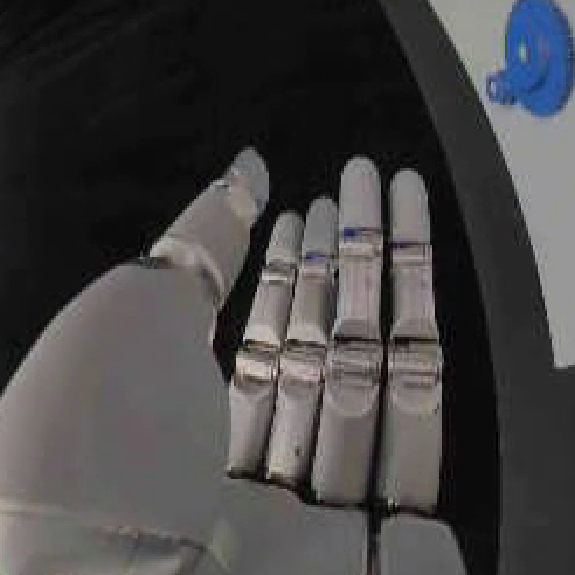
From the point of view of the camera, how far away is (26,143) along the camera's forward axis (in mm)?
863

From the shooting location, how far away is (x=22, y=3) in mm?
900

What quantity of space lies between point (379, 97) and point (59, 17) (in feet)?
4.513

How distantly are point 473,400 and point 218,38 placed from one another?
916 mm

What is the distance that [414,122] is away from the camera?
2.150 feet

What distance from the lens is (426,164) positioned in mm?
640

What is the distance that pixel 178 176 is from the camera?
72.8 centimetres

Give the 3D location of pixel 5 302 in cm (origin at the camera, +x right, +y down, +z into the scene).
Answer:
(-87.3, 3.7, 74.1)

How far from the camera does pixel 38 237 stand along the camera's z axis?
2.512 ft

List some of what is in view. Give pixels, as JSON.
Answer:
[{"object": "gear", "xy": [531, 38]}]

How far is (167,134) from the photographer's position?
759 mm

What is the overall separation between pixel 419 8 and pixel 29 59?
61.37 inches

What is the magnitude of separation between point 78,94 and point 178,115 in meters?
0.454

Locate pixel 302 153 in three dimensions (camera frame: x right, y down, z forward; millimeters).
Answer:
(40, -237, 698)

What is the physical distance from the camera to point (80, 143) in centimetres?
80.6
